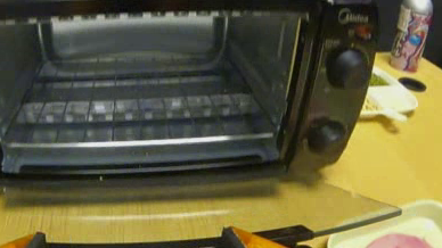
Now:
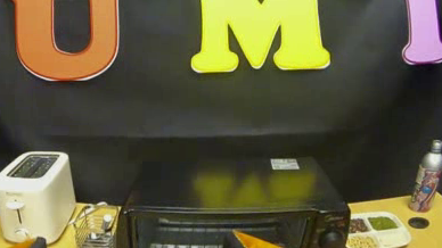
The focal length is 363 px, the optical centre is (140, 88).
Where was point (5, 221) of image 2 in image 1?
out of view
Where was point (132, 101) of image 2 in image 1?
out of view
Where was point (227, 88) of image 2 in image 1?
out of view
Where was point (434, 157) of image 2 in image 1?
out of view
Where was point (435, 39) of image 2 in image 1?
out of view
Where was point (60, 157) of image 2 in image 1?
out of view
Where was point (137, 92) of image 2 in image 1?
out of view
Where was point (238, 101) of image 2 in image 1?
out of view
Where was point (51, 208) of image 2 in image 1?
out of view
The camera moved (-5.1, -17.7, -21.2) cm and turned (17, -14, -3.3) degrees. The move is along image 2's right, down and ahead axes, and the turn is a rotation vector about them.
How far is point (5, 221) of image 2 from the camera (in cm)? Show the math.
Match in image 1: out of view, so can't triangulate
Depth by eye ≈ 59.9 cm
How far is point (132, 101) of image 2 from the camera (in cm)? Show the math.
Match in image 1: out of view, so can't triangulate
Depth by eye ≈ 82.9 cm
